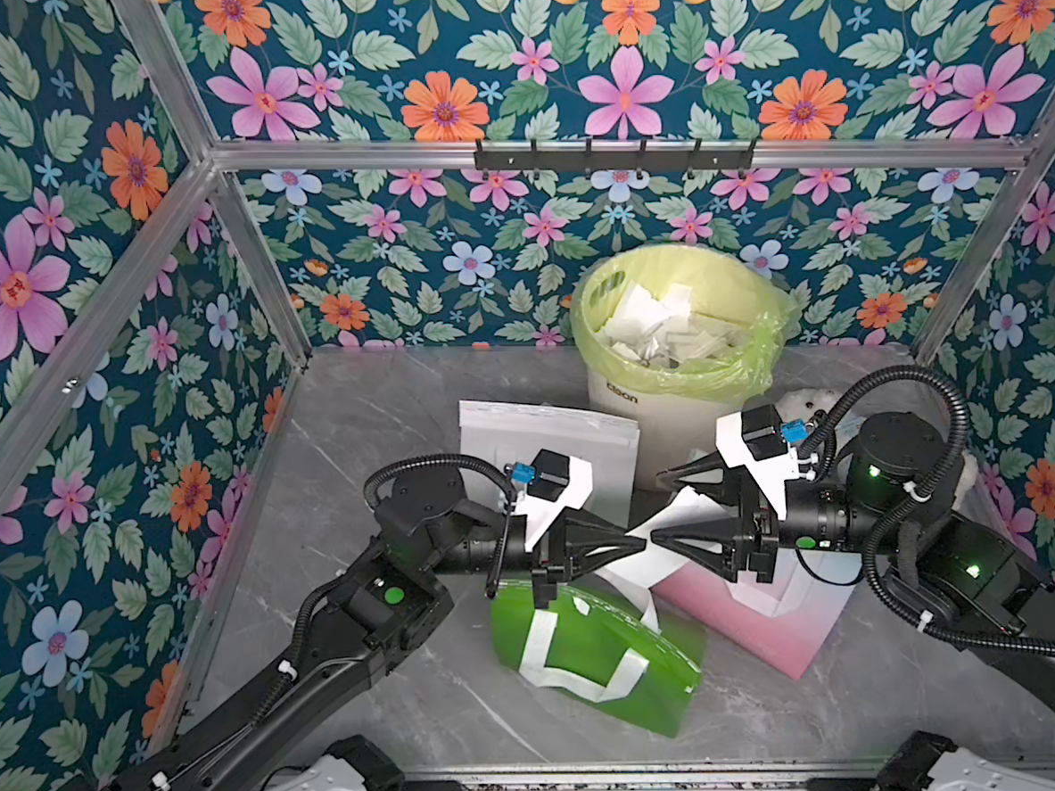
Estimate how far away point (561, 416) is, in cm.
82.3
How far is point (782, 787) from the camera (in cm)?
78.1
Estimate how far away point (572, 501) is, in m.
0.527
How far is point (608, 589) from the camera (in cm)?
75.1
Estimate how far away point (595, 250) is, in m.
1.104
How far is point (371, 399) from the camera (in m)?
1.152
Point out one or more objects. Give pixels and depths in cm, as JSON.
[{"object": "shredded paper scraps in bin", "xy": [666, 329], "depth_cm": 101.8}]
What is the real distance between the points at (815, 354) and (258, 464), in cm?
103.2
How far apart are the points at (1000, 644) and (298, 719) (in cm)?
49.9
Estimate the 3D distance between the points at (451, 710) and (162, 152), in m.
0.834
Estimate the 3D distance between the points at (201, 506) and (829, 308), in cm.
110.0
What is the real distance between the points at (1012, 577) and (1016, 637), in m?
0.044
